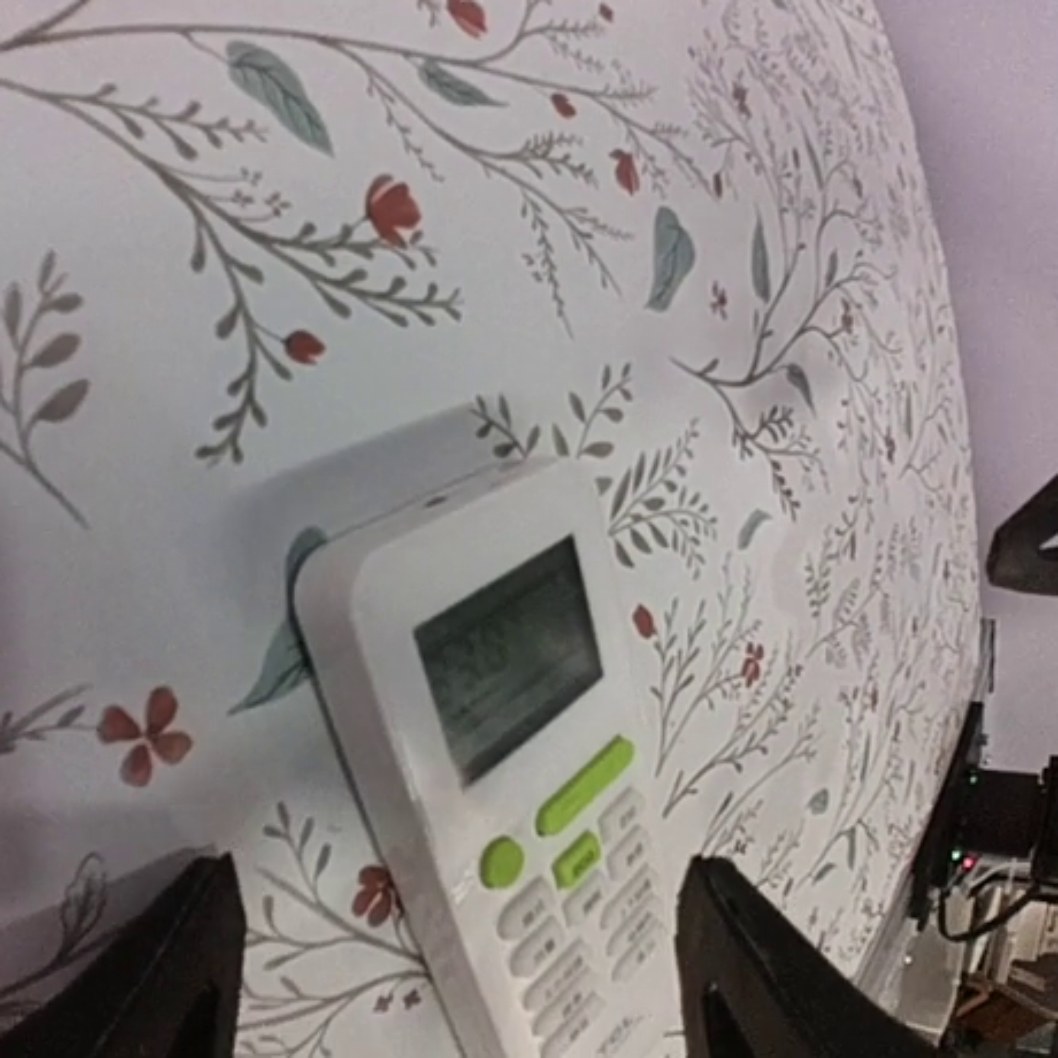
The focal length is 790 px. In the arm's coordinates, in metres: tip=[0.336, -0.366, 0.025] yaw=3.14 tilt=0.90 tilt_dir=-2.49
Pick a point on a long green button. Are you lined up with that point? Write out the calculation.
Long green button: pixel (585, 780)
Where the gripper would land if lowered straight down: (341, 851)
Error right in the picture ≈ 0.039 m
Error up in the picture ≈ 0.006 m
Picture right, in the arm's axes = (cos(yaw), sin(yaw)) = (cos(3.14), sin(3.14)) = (-1.000, 0.002)
Picture up, in the arm's axes = (-sin(yaw), cos(yaw)) = (-0.002, -1.000)
Move = error right * picture right + error up * picture up = 0.039 * (-1.000, 0.002) + 0.006 * (-0.002, -1.000) = (-0.039, -0.006) m
Goal = tip + move = (0.336, -0.366) + (-0.039, -0.006) = (0.297, -0.372) m
Length of the move = sqrt((-0.039)^2 + (-0.006)^2) = 0.039 m
Lined up (within 0.02 m)? 0.039 >= 0.02, so no
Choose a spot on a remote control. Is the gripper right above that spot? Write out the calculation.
Remote control: pixel (486, 718)
Where the gripper would land if lowered straight down: (341, 851)
Error right in the picture ≈ 0.016 m
Error up in the picture ≈ 0.021 m
Picture right, in the arm's axes = (cos(yaw), sin(yaw)) = (cos(3.14), sin(3.14)) = (-1.000, 0.002)
Picture up, in the arm's axes = (-sin(yaw), cos(yaw)) = (-0.002, -1.000)
Move = error right * picture right + error up * picture up = 0.016 * (-1.000, 0.002) + 0.021 * (-0.002, -1.000) = (-0.016, -0.021) m
Goal = tip + move = (0.336, -0.366) + (-0.016, -0.021) = (0.320, -0.387) m
Length of the move = sqrt((-0.016)^2 + (-0.021)^2) = 0.026 m
Lined up (within 0.02 m)? 0.026 >= 0.02, so no
